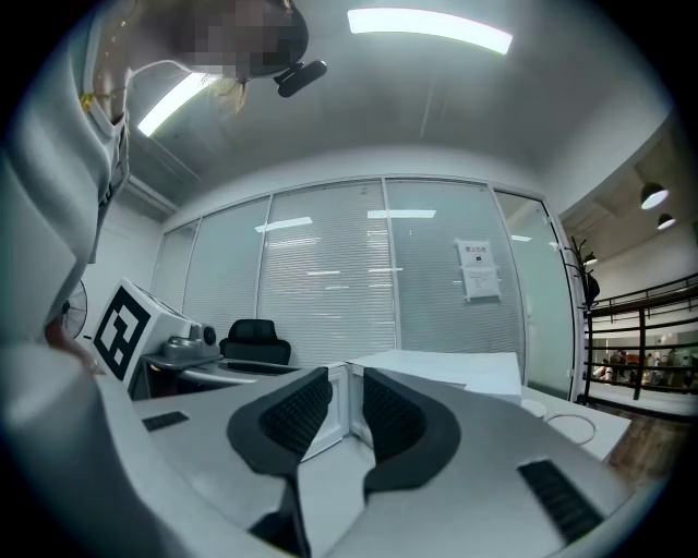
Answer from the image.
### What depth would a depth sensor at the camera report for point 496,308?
The depth is 98.5 cm.

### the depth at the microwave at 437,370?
Approximately 33.3 cm.

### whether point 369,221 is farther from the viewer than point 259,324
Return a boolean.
true

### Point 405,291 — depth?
That's 110.6 cm.

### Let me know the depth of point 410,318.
Approximately 106.2 cm.

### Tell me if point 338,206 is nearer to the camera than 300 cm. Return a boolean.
true

